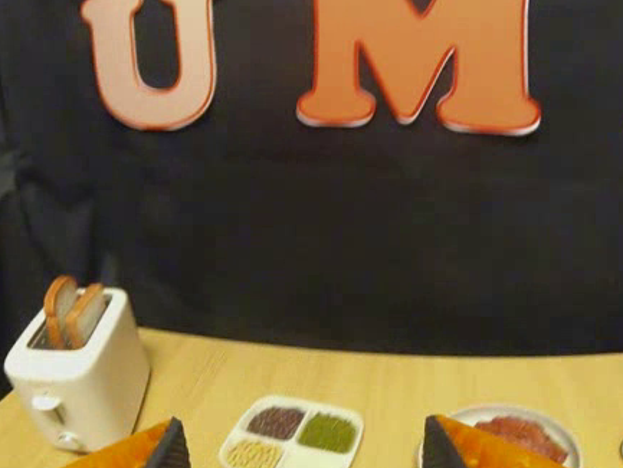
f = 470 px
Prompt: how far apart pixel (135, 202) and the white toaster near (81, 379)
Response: 50.5 cm

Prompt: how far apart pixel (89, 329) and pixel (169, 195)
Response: 39.0 cm

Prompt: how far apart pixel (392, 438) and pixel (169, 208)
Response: 60.3 cm

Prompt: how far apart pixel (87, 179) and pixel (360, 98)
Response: 59.0 cm

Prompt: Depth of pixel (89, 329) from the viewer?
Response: 52.6 cm

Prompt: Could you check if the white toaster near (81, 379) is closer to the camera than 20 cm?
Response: no

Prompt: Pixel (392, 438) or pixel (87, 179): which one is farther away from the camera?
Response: pixel (87, 179)

